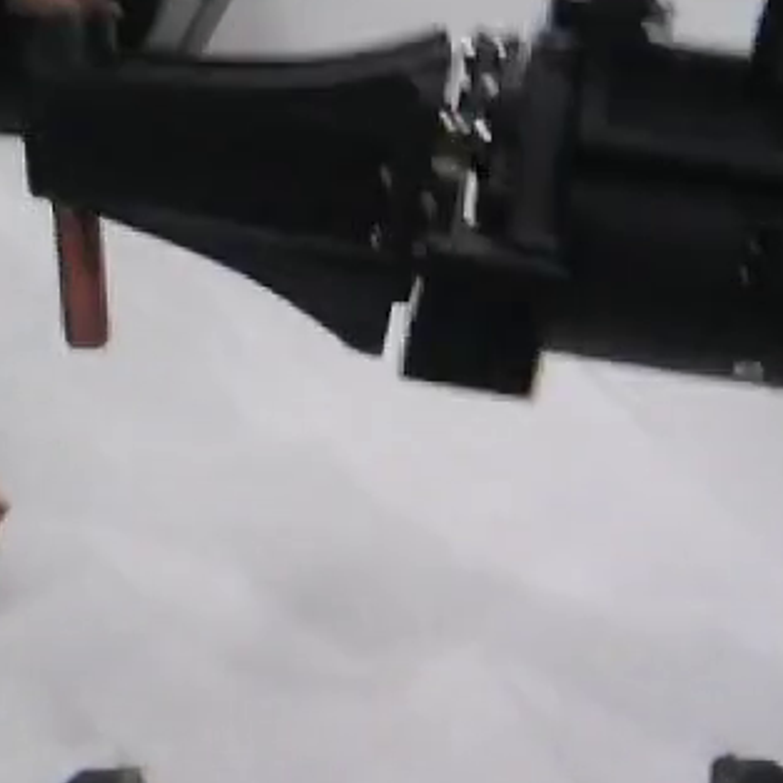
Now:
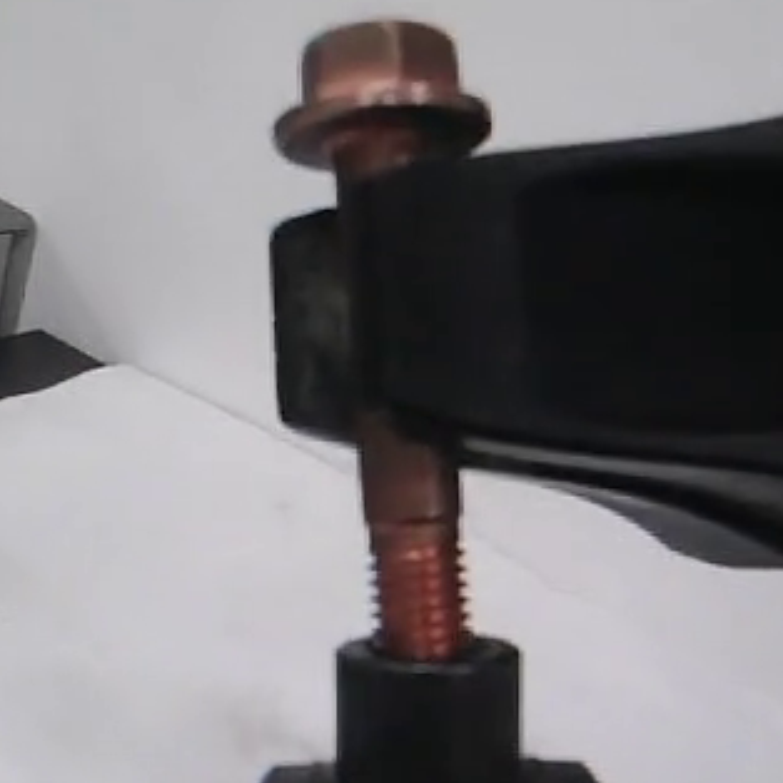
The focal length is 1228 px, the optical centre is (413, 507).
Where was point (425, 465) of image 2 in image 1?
moved
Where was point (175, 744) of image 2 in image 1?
[335, 523]
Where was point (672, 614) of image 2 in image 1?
[779, 526]
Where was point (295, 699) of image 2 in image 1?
[438, 509]
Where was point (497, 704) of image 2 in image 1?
moved
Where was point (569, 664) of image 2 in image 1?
[677, 545]
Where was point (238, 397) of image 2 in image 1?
hidden
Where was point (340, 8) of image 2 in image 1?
out of view
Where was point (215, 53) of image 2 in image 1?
out of view
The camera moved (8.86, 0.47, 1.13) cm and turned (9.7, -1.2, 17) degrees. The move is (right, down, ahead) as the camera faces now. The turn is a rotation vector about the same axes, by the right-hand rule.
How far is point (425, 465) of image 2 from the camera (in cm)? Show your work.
In image 1: it moved, so can't triangulate
Estimated depth ≈ 11.0 cm
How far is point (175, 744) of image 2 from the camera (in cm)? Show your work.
In image 1: (335, 523)
Lens distortion: small
With the camera's turn undone = (335, 523) rotated by (-9.7, 1.2, -17) degrees = (399, 749)
Parallax in x = 399 − 175 = 224 px
Pixels from centre = 399 − 413 = -14 px
Depth = (focal length × move right − pixels from centre × move ahead) ÷ parallax = (1228 × 8.86 − (-14) × 1.13) ÷ 224 = (10880.08 − (-15.82)) ÷ 224 = 10895.9 ÷ 224 = 48.6 cm
